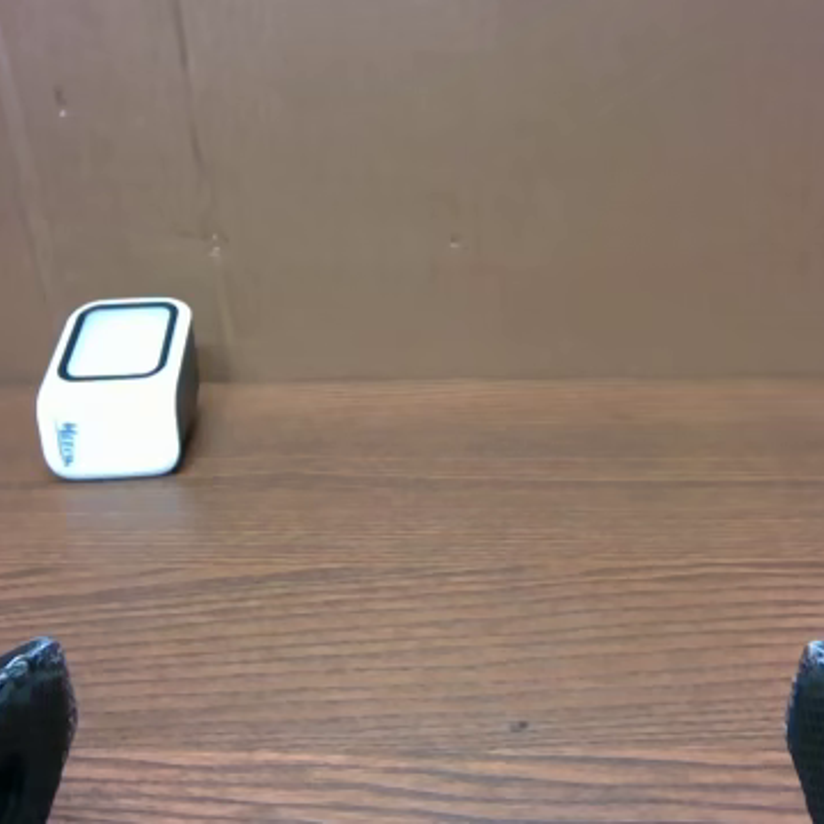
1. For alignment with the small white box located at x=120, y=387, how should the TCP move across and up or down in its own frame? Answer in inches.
The gripper should go 8.0 in to the left and 4.6 in down.
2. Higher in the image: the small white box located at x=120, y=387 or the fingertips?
The small white box located at x=120, y=387 is higher in the image.
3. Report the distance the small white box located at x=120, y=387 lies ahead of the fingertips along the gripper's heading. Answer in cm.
37.3 cm more.
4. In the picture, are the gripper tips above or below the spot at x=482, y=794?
The gripper tips appear above the spot at x=482, y=794 in the picture.
